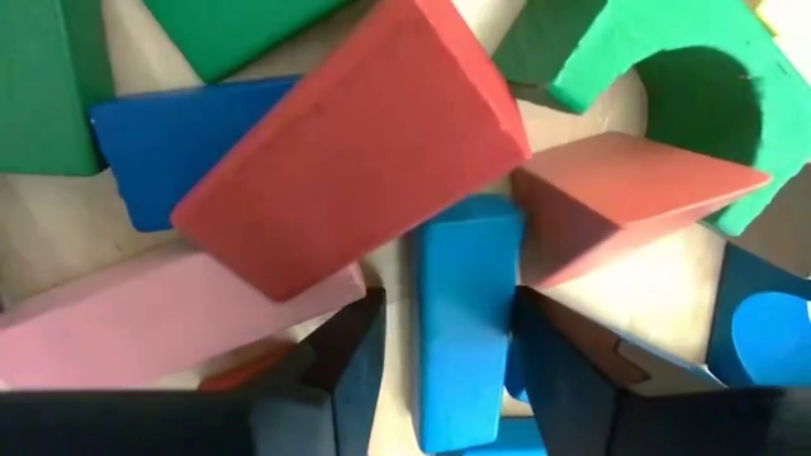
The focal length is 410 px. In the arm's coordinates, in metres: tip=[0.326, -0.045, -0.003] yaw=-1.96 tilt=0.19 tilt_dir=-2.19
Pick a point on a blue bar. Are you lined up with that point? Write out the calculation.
Blue bar: pixel (461, 324)
Where the gripper would land: (447, 299)
Error right in the image ≈ 0.002 m
Error up in the image ≈ -0.002 m
Image right, in the arm's axes = (cos(yaw), sin(yaw)) = (cos(-1.96), sin(-1.96)) = (-0.379, -0.925)
Image up, in the arm's axes = (-sin(yaw), cos(yaw)) = (0.925, -0.379)
Move = error right · image right + error up · image up = 0.002 · (-0.379, -0.925) + (-0.002) · (0.925, -0.379) = (-0.003, -0.001) m
Target = tip + move = (0.326, -0.045) + (-0.003, -0.001) = (0.323, -0.046) m
Length of the move = √((-0.003)² + (-0.001)²) = 0.003 m
Lined up (within 0.02 m)? 0.003 < 0.02, so yes
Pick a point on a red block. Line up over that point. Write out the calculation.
Red block: pixel (355, 165)
Where the gripper would land: (447, 299)
Error right in the image ≈ -0.023 m
Error up in the image ≈ 0.043 m
Image right, in the arm's axes = (cos(yaw), sin(yaw)) = (cos(-1.96), sin(-1.96)) = (-0.379, -0.925)
Image up, in the arm's axes = (-sin(yaw), cos(yaw)) = (0.925, -0.379)
Move = error right · image right + error up · image up = -0.023 · (-0.379, -0.925) + 0.043 · (0.925, -0.379) = (0.048, 0.005) m
Target = tip + move = (0.326, -0.045) + (0.048, 0.005) = (0.374, -0.040) m
Length of the move = √(0.048² + 0.005²) = 0.048 m
Lined up already (within 0.02 m)? 0.048 ≥ 0.02, so no
